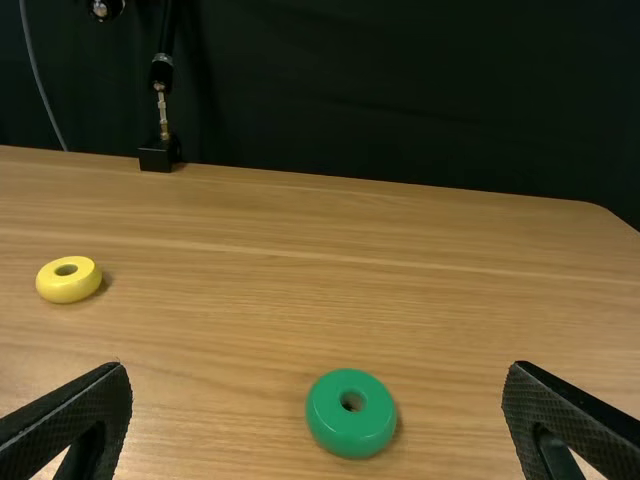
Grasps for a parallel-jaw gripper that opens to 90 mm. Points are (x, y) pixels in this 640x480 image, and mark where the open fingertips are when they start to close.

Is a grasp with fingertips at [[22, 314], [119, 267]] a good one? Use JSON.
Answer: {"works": true}

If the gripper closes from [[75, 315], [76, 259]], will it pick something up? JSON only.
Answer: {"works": true}

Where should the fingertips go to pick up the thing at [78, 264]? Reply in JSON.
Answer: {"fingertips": [[24, 298], [115, 274]]}

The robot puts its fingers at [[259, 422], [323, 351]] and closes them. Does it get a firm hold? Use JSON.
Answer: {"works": false, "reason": "misses"}

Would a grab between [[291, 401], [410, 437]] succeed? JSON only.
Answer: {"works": true}

